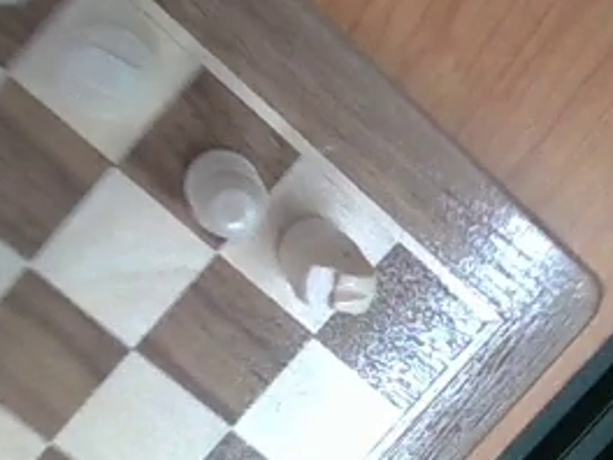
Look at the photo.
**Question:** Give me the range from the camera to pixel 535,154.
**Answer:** approx. 245 mm

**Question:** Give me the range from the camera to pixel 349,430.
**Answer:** approx. 222 mm

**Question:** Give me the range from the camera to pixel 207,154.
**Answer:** approx. 205 mm

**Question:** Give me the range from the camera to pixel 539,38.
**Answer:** approx. 240 mm

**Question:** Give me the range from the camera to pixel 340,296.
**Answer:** approx. 208 mm

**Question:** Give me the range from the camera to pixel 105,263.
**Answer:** approx. 207 mm

